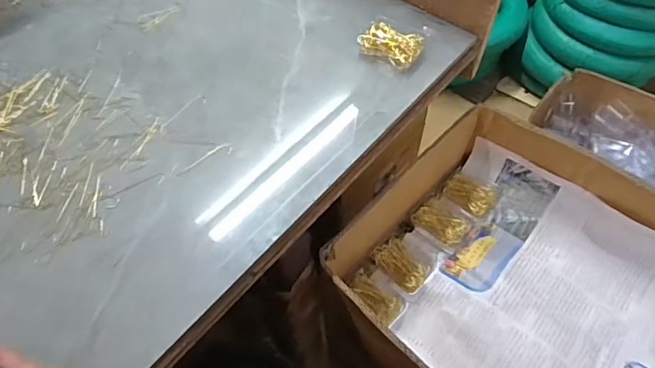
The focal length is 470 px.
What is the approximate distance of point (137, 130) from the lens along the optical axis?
0.518m

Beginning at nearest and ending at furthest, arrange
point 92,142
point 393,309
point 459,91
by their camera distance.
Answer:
point 92,142 → point 393,309 → point 459,91

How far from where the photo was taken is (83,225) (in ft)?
1.475

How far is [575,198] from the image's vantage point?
0.629 m

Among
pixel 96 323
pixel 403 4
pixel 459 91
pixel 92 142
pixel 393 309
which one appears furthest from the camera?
pixel 459 91

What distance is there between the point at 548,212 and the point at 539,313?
15.3cm

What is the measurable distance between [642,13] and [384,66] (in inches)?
45.44

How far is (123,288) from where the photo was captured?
0.418 m

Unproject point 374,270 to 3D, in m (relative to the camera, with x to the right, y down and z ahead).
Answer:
(0.065, 0.118, 0.645)

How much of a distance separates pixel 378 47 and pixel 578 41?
1.182m

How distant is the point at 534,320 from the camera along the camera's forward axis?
0.574 meters

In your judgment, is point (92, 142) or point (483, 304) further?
point (483, 304)

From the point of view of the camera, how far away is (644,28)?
52.93 inches

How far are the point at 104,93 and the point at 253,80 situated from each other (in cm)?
17.1

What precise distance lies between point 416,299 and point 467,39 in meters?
0.343

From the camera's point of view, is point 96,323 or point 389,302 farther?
point 389,302

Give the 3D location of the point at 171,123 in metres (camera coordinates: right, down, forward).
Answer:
(-0.172, -0.067, 0.522)

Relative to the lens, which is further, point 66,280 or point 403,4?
point 403,4

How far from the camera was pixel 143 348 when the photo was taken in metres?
0.385

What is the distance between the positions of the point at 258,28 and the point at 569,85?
708 mm

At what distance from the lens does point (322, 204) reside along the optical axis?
0.477m

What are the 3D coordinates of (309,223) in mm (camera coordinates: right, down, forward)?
(-18, 39, 469)

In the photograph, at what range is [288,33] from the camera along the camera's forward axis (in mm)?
615
